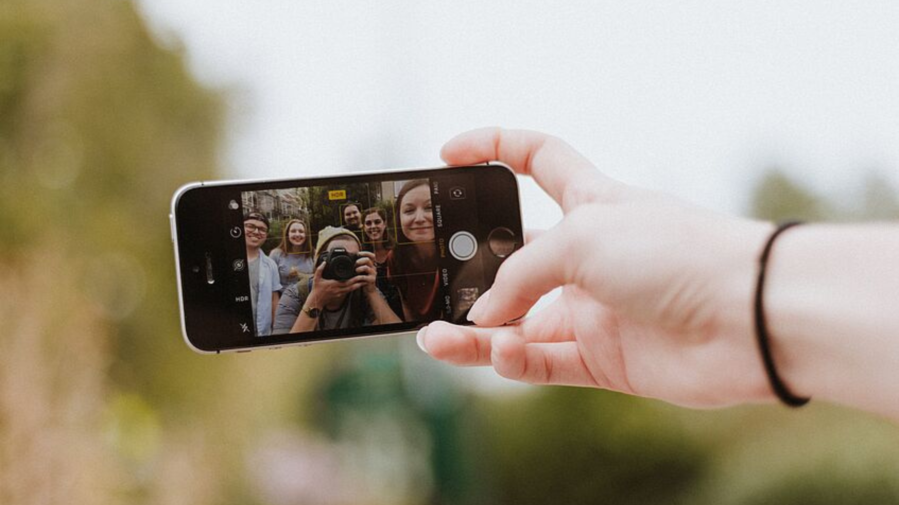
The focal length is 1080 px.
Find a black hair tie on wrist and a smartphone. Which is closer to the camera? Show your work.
Black hair tie on wrist: pixel (762, 327), depth ≈ 31.0 cm
Smartphone: pixel (337, 253), depth ≈ 41.1 cm
Depths: 31.0 < 41.1
Closer: black hair tie on wrist
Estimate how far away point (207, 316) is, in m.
0.40
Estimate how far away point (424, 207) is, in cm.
41.8
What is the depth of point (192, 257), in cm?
40.4
